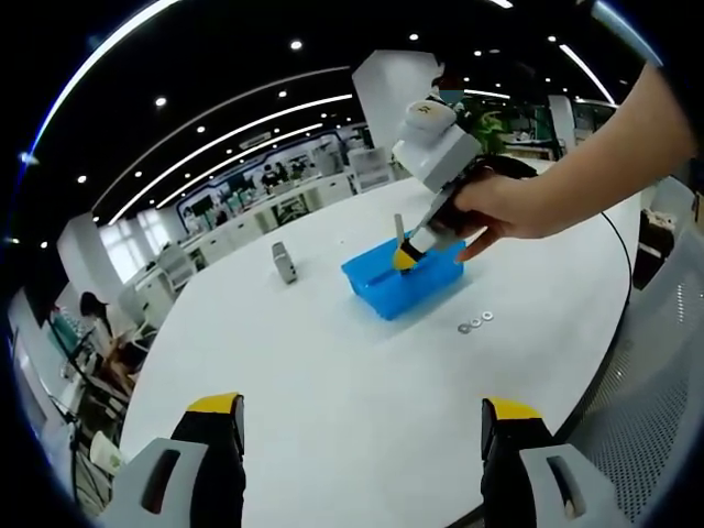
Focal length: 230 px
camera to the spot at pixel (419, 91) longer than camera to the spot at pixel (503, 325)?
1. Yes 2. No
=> 1
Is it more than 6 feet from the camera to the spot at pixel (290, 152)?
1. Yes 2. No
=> 1
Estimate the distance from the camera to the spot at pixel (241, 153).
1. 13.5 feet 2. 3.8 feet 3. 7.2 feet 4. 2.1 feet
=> 1
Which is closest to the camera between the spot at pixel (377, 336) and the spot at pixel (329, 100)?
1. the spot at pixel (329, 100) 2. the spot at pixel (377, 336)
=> 2
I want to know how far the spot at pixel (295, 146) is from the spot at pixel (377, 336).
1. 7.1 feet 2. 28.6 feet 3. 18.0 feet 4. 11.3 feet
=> 3
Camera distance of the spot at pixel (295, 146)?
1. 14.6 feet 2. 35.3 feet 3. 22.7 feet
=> 1
